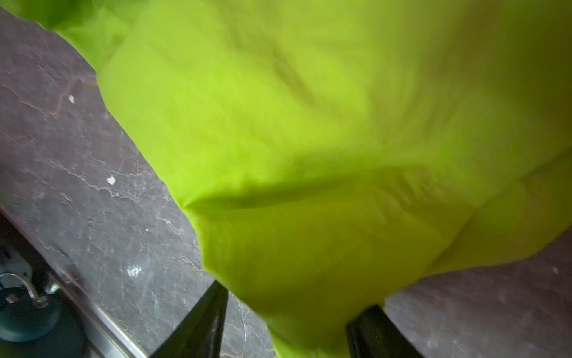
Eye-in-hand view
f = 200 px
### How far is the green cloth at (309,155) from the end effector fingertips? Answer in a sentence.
That's about 0.062 meters.

